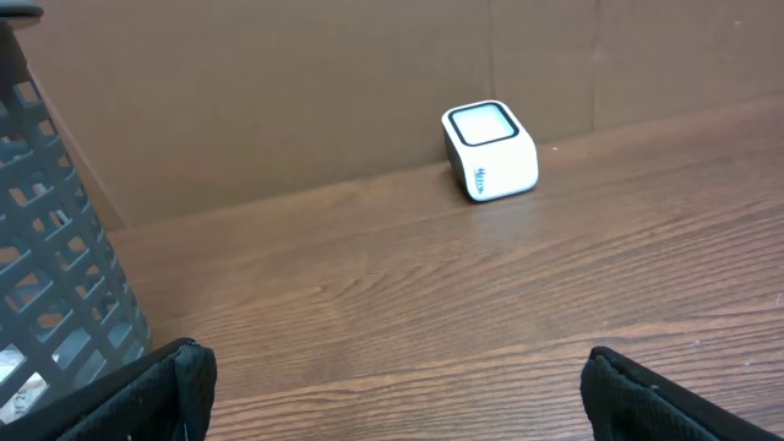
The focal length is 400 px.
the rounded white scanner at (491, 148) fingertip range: 410 millimetres
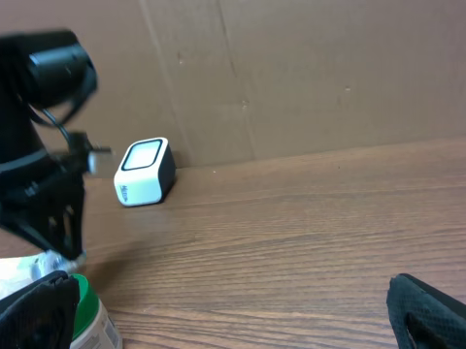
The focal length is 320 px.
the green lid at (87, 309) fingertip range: 225 millimetres
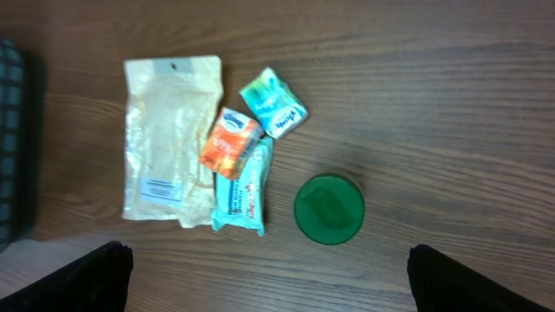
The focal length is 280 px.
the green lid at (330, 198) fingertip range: 170 millimetres
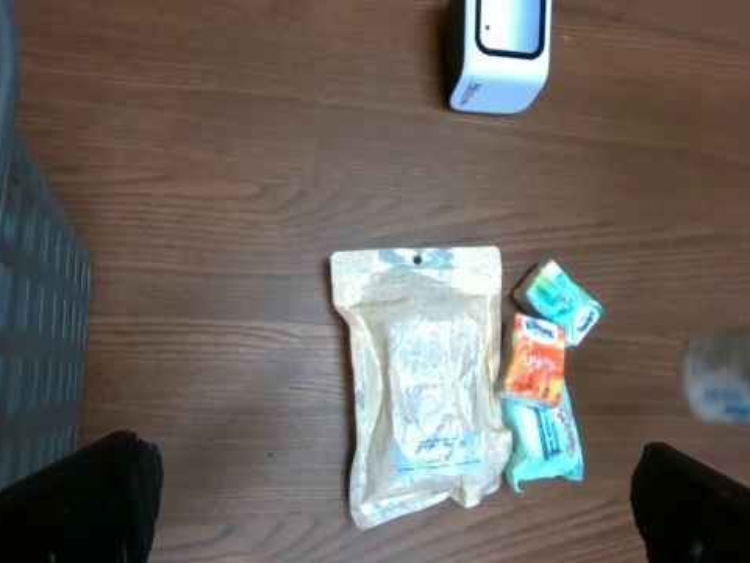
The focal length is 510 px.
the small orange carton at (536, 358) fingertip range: 372 millimetres
